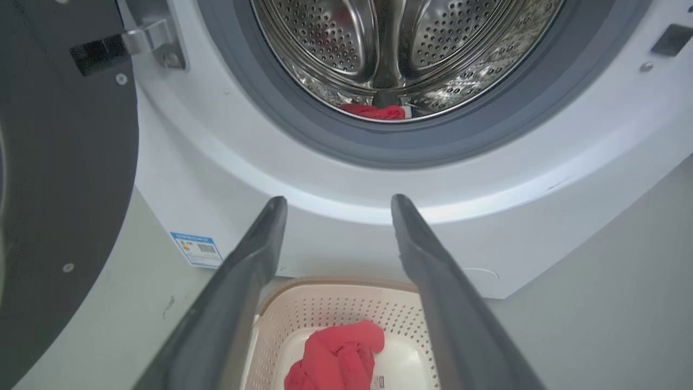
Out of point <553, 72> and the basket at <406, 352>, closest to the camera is point <553, 72>.
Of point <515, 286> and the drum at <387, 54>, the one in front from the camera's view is point <515, 286>.
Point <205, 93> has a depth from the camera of twenty-seven centimetres.
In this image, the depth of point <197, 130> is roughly twenty-nine centimetres.
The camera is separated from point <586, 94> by twenty-four centimetres.
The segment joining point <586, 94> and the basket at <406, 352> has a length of forty-four centimetres.
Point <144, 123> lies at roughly twenty-seven centimetres from the camera.
